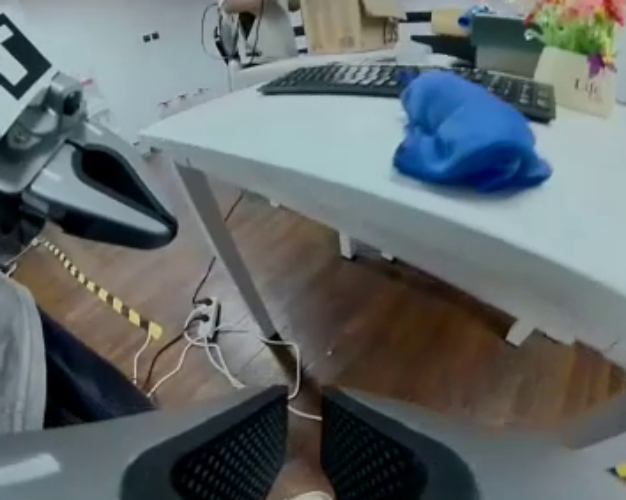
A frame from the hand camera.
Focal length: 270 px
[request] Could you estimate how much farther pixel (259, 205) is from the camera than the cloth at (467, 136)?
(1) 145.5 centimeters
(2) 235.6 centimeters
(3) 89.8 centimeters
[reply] (1)
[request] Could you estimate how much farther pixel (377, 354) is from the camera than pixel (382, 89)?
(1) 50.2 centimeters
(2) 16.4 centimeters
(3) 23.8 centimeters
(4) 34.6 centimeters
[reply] (1)
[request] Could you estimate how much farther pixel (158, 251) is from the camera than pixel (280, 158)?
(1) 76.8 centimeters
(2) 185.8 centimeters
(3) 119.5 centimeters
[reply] (3)
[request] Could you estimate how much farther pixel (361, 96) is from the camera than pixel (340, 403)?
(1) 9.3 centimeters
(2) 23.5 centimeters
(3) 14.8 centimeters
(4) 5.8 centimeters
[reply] (2)
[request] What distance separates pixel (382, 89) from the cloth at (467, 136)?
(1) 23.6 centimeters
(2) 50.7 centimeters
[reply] (1)
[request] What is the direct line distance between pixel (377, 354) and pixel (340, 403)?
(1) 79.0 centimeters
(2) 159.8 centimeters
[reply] (1)
